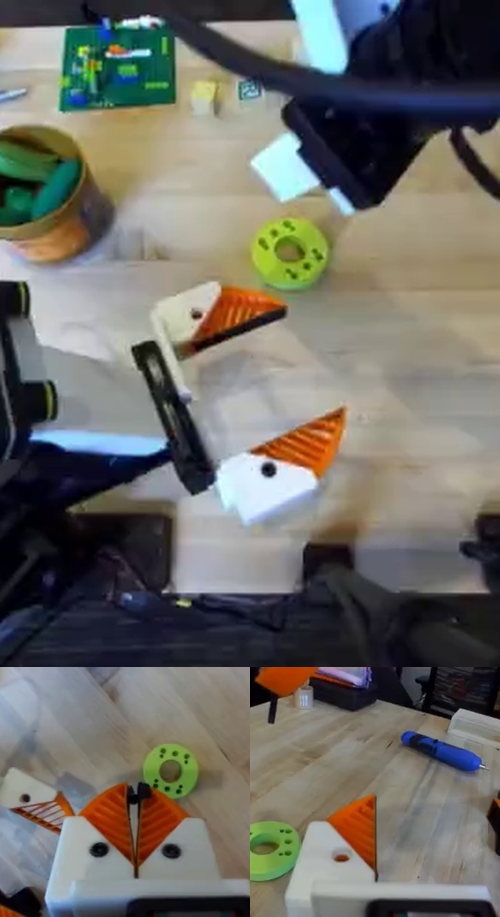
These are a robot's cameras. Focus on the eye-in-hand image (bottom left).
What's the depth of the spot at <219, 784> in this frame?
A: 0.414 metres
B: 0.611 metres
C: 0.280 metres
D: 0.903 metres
A: 0.414 metres
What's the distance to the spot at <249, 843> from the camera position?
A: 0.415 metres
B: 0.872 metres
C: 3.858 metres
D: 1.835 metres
A: 0.415 metres
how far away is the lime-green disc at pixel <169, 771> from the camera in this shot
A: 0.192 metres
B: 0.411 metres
B: 0.411 metres
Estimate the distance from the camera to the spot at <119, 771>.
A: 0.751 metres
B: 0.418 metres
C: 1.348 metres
B: 0.418 metres
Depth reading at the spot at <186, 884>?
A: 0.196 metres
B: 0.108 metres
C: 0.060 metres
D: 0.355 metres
B: 0.108 metres
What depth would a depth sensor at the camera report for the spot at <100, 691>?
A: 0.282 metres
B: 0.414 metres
B: 0.414 metres
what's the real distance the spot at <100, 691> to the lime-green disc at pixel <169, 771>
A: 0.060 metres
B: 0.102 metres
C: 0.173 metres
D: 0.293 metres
C: 0.173 metres
